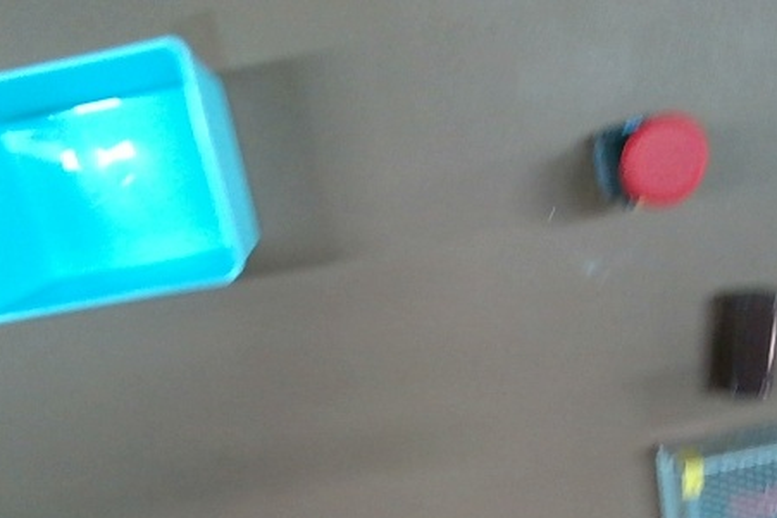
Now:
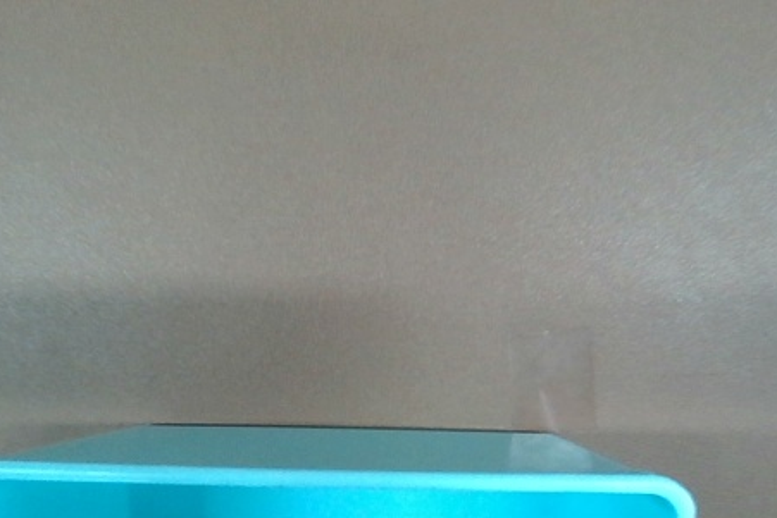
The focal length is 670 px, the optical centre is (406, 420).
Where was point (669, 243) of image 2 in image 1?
out of view
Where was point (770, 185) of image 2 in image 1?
out of view
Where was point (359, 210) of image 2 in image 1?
out of view
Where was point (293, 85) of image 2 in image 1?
out of view
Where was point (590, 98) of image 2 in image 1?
out of view
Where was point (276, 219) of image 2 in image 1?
out of view
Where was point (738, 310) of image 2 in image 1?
out of view
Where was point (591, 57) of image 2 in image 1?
out of view
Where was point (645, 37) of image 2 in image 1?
out of view
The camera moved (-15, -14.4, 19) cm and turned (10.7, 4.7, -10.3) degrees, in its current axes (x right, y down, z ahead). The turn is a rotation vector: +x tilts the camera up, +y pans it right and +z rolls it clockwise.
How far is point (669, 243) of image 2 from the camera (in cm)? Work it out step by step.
In image 1: out of view, so can't triangulate
Estimated depth ≈ 18.0 cm
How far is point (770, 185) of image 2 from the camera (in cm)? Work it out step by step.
In image 1: out of view, so can't triangulate
Estimated depth ≈ 17.7 cm
